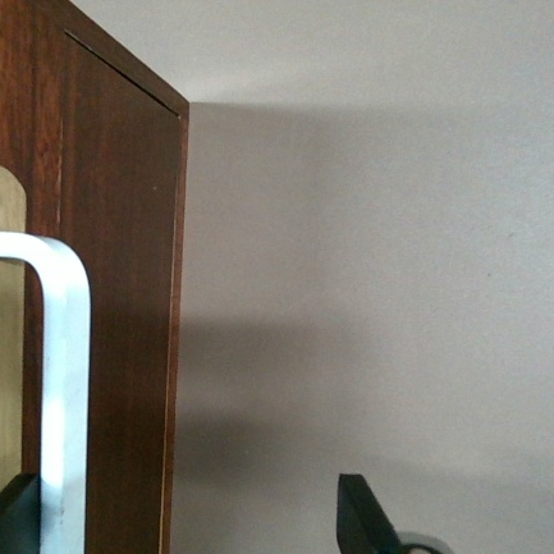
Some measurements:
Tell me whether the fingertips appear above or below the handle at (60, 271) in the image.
Below.
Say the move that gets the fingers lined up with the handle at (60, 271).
Left by 3.6 cm and up by 7.6 cm.
